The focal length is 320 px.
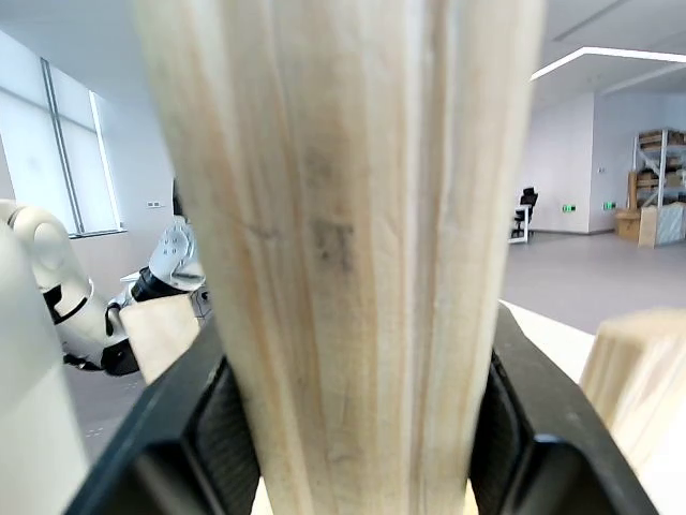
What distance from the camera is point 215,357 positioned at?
0.063m

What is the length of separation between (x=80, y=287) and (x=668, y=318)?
473mm

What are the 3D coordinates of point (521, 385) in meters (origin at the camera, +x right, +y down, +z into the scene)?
(0.028, 0.019, 0.055)

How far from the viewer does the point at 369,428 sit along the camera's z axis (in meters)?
0.060

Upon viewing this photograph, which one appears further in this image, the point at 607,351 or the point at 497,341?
the point at 607,351

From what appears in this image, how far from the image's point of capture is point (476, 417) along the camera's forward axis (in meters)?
0.062

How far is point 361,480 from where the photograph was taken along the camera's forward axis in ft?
0.217

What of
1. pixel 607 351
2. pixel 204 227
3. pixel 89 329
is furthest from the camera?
pixel 89 329

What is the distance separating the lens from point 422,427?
60 mm

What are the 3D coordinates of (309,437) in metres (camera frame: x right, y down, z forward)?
(-0.009, 0.032, 0.063)

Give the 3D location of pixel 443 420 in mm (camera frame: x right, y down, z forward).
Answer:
(16, 27, 60)

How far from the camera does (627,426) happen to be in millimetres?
120

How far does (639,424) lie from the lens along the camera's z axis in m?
0.122

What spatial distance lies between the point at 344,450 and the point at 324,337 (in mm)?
25

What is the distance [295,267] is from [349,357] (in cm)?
1.8

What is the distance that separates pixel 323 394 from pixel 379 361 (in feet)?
0.041

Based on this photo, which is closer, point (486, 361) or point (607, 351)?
point (486, 361)

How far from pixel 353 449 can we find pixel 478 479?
26 millimetres

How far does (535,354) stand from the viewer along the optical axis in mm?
62

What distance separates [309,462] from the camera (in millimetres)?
65

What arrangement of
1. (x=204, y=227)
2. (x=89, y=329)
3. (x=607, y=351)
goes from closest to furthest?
(x=204, y=227), (x=607, y=351), (x=89, y=329)

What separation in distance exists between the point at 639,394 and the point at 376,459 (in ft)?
0.362

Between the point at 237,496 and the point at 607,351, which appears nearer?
the point at 237,496
